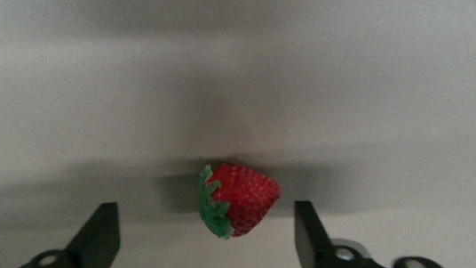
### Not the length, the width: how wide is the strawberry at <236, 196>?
3.0 cm

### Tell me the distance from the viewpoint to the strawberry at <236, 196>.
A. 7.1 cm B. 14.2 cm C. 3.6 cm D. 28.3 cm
B. 14.2 cm

